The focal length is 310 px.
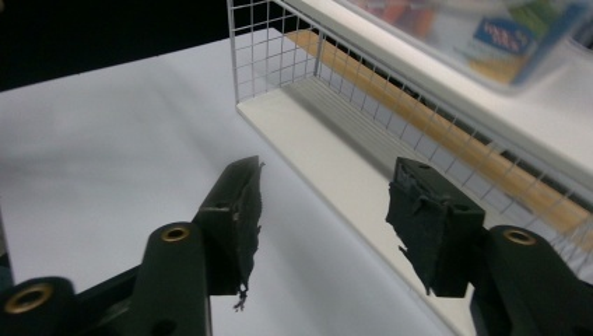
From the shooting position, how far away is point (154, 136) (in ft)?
1.335

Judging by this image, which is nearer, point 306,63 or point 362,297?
point 362,297

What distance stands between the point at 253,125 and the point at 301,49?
252 mm

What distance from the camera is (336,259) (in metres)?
0.311

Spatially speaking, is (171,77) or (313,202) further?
(171,77)

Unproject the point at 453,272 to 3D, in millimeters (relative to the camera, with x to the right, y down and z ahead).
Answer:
(39, 26, 75)

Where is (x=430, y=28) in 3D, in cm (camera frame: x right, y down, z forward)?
(9.3, -9.6, 20.9)

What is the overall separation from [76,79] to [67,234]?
28.7 cm

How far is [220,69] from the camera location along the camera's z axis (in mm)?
527

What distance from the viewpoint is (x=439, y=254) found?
74mm

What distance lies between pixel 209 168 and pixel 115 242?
12.9 centimetres

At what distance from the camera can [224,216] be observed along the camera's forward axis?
0.233ft

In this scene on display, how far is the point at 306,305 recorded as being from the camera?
0.279 meters

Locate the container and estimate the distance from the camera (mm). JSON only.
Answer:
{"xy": [490, 35], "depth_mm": 183}

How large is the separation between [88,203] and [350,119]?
1.131 feet

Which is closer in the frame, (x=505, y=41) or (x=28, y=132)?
(x=505, y=41)

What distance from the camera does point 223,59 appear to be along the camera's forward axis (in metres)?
0.549

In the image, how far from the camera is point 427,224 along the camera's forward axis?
7.9 cm
